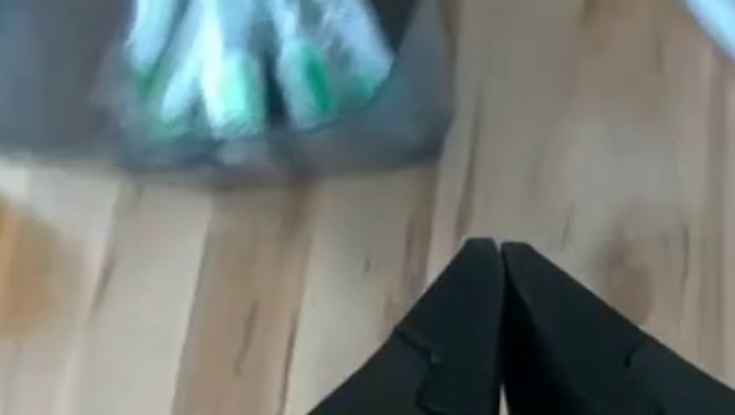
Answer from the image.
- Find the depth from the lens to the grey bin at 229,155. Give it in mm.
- 226 millimeters
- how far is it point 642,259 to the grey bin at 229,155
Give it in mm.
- 134 millimeters
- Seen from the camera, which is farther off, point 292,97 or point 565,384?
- Point 292,97
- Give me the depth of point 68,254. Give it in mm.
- 303 millimeters
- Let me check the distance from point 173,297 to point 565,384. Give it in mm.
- 234 millimeters
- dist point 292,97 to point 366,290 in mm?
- 73 millimeters
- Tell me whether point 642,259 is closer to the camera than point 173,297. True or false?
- True
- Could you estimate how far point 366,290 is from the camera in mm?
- 259 millimeters
